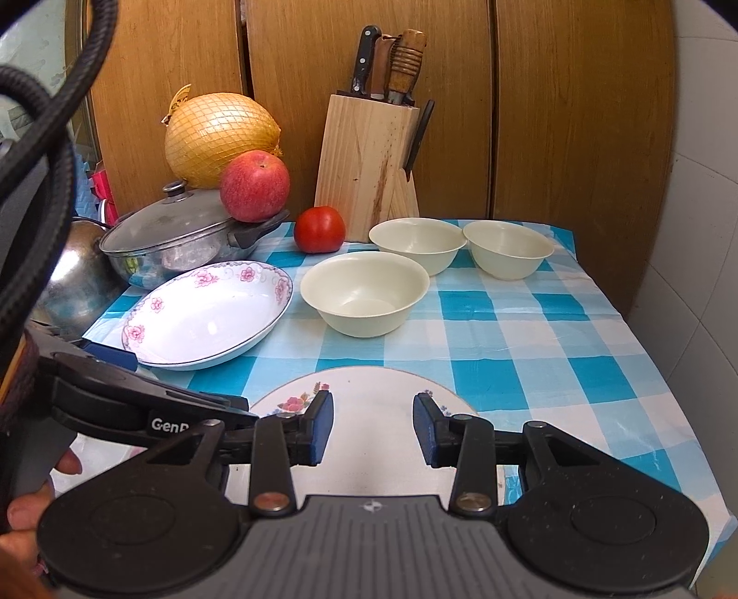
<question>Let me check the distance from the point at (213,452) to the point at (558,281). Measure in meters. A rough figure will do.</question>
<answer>0.43</answer>
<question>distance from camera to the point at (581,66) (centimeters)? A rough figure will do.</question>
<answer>36</answer>
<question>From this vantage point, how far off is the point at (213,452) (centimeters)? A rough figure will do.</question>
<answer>7</answer>
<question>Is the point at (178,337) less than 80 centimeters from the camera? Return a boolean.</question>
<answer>true</answer>
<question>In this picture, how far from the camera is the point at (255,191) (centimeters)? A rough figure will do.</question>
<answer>34</answer>
